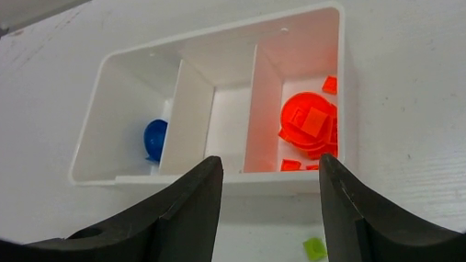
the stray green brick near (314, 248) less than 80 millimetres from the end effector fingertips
No.
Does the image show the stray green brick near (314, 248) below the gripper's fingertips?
Yes.
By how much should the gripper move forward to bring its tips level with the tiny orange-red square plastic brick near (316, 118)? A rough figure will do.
The remaining forward travel before the fingers are even with the tiny orange-red square plastic brick near (316, 118) is 116 millimetres.
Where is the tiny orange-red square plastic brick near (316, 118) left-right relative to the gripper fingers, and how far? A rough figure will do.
For the fingers to line up with the tiny orange-red square plastic brick near (316, 118), the hand should shift 34 millimetres right.
